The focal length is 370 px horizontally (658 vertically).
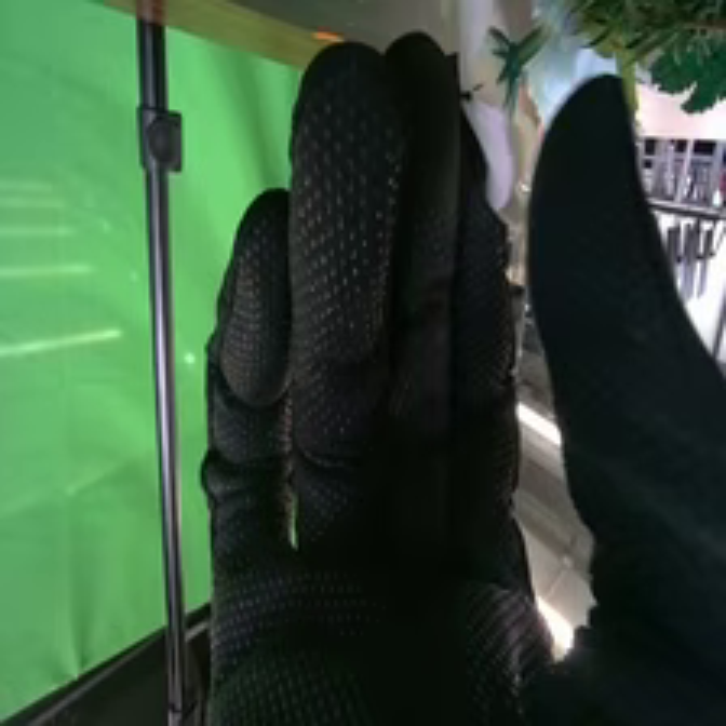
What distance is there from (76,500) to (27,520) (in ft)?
0.341

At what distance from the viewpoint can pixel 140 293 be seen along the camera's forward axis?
1060mm

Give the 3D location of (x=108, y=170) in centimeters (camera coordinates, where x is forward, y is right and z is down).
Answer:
(95.5, -67.9, -28.2)

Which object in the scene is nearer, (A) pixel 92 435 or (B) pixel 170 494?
(B) pixel 170 494

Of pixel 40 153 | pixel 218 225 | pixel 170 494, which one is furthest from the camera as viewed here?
pixel 218 225

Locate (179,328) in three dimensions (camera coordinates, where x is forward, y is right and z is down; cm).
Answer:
(114.8, -58.8, -5.6)

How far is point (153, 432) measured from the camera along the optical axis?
1162 mm

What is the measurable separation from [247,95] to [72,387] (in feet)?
2.260

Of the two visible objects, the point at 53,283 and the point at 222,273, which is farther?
the point at 222,273

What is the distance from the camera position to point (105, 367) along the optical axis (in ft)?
3.419

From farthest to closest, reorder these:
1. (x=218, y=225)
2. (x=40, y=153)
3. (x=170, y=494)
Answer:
(x=218, y=225) > (x=40, y=153) > (x=170, y=494)

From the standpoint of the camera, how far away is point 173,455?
0.389 m

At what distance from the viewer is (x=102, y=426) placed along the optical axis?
1.065 metres

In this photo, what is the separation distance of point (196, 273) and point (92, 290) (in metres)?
0.267

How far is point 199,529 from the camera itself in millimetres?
1332

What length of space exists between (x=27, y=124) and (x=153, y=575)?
32.88 inches

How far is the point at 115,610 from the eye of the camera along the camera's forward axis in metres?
1.192

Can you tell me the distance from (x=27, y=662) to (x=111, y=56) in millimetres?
1002

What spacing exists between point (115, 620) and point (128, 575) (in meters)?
0.096

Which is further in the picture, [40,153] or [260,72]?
[260,72]

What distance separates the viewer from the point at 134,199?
1.005m

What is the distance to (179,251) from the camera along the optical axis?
110.3 centimetres

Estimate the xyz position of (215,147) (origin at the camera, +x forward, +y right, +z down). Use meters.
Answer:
(1.111, -0.460, -0.365)
